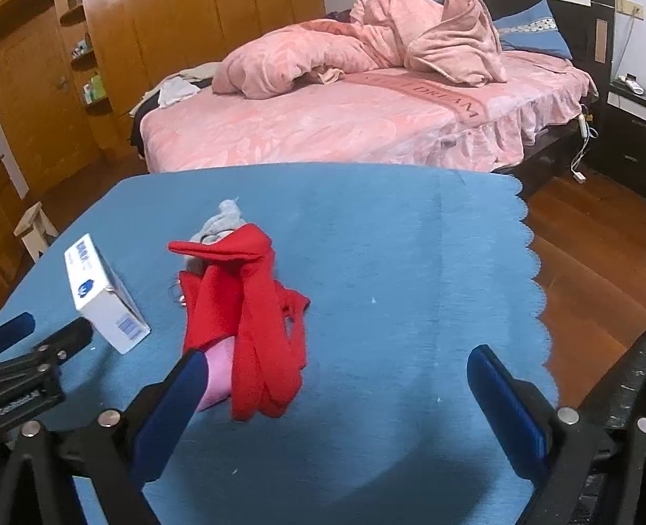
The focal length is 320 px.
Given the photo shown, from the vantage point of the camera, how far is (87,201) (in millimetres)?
1897

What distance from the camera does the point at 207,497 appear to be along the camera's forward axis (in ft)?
0.413

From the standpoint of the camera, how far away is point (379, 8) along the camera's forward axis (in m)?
0.894

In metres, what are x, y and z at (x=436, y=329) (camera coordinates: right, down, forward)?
(0.068, 0.040, 0.182)

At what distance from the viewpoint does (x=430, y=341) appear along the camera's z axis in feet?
0.582

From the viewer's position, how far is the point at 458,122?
0.644 meters

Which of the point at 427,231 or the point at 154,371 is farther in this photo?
the point at 427,231

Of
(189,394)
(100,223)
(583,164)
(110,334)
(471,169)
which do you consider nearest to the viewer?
(189,394)

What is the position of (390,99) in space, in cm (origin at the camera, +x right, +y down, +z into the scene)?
(16.0, -39.5, 69.9)

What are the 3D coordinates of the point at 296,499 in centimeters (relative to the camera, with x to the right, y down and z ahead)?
(-1.4, 11.3, 12.3)

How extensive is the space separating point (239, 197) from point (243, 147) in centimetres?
28.5

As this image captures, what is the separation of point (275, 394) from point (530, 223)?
43.92 inches

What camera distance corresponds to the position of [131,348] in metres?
0.203

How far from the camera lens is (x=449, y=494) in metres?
0.113

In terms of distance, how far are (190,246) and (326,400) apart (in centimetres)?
11.8

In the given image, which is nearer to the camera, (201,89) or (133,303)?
(133,303)

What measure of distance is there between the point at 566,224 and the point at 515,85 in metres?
0.525

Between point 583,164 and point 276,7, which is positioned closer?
point 583,164

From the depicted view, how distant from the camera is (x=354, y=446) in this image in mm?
140

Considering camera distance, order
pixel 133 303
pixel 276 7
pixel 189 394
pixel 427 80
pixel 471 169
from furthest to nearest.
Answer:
1. pixel 276 7
2. pixel 427 80
3. pixel 471 169
4. pixel 133 303
5. pixel 189 394

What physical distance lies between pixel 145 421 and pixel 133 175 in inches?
97.86

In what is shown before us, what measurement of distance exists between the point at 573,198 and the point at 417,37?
89.9 cm

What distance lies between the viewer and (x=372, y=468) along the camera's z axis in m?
0.131
